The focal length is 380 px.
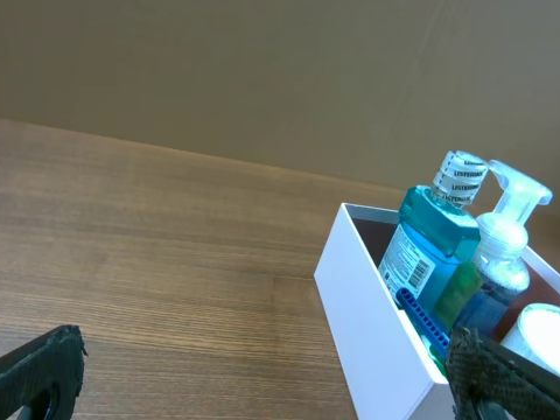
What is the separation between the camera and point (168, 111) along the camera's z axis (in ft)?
1.86

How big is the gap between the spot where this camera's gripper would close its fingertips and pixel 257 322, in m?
0.25

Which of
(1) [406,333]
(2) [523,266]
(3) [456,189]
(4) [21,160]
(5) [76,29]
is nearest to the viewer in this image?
(1) [406,333]

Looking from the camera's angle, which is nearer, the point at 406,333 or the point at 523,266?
the point at 406,333

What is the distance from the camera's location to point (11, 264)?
1.044 ft

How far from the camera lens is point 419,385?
0.21m

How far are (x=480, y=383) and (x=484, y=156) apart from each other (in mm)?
666

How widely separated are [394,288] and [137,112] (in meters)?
0.45

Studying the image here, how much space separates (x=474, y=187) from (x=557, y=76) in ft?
1.51

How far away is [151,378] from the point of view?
263mm

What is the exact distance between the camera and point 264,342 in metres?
0.32

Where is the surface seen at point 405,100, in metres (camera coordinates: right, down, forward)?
(0.194, -0.169, 0.593)

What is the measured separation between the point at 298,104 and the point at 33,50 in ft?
1.24

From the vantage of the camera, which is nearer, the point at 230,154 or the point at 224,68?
the point at 224,68

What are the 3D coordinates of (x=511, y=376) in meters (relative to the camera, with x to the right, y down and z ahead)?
(0.044, 0.031, 0.072)

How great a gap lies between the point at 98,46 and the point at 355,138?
402 millimetres

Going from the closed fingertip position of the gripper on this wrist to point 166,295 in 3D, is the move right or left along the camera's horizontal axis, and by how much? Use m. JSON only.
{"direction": "left", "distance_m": 0.097}

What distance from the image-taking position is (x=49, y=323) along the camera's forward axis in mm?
278

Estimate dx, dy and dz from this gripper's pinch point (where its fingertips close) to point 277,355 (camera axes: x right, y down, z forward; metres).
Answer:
(0.002, 0.084, 0.211)

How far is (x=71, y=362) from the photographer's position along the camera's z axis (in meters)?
0.09

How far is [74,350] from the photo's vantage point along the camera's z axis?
8.9 centimetres

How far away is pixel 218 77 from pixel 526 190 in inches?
16.38

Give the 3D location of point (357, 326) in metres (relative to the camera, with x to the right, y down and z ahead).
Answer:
(0.060, 0.090, 0.294)

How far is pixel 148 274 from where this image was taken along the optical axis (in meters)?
0.35

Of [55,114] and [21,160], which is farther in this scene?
[55,114]

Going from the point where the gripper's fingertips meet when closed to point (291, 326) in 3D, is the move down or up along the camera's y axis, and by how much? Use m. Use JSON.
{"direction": "down", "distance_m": 0.070}

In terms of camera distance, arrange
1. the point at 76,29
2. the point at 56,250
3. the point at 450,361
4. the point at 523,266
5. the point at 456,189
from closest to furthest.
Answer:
the point at 450,361, the point at 456,189, the point at 523,266, the point at 56,250, the point at 76,29
